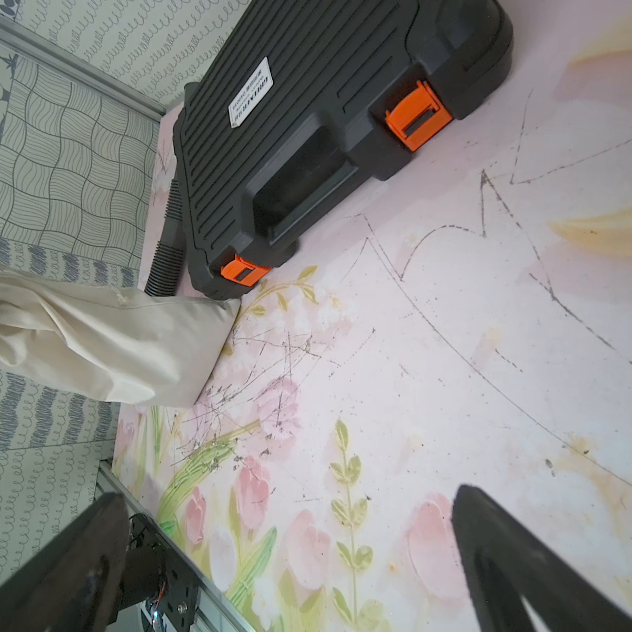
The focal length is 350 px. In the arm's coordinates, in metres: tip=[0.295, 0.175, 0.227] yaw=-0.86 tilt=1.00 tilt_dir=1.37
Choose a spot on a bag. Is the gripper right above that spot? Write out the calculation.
Bag: pixel (110, 343)
Spot straight below the gripper: (505, 451)
Gap right in the image: about -0.356 m
Gap up in the image: about 0.094 m
Image right, in the arm's axes = (cos(yaw), sin(yaw)) = (cos(-0.86), sin(-0.86)) = (0.652, -0.758)
Image up, in the arm's axes = (-sin(yaw), cos(yaw)) = (0.758, 0.652)
Move = gap right * image right + gap up * image up = -0.356 * (0.652, -0.758) + 0.094 * (0.758, 0.652) = (-0.161, 0.331) m
New position = tip + move = (0.295, 0.175) + (-0.161, 0.331) = (0.134, 0.506) m
Distance to move = sqrt((-0.161)^2 + 0.331^2) = 0.368 m
Lined up (within 0.02 m)? 0.368 >= 0.02, so no
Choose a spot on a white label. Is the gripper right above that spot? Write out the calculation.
White label: pixel (258, 84)
Spot straight below the gripper: (505, 451)
Gap right in the image: about -0.164 m
Gap up in the image: about 0.341 m
Image right, in the arm's axes = (cos(yaw), sin(yaw)) = (cos(-0.86), sin(-0.86)) = (0.652, -0.758)
Image up, in the arm's axes = (-sin(yaw), cos(yaw)) = (0.758, 0.652)
Move = gap right * image right + gap up * image up = -0.164 * (0.652, -0.758) + 0.341 * (0.758, 0.652) = (0.152, 0.347) m
New position = tip + move = (0.295, 0.175) + (0.152, 0.347) = (0.447, 0.522) m
Distance to move = sqrt(0.152^2 + 0.347^2) = 0.379 m
Lined up (within 0.02 m)? 0.379 >= 0.02, so no
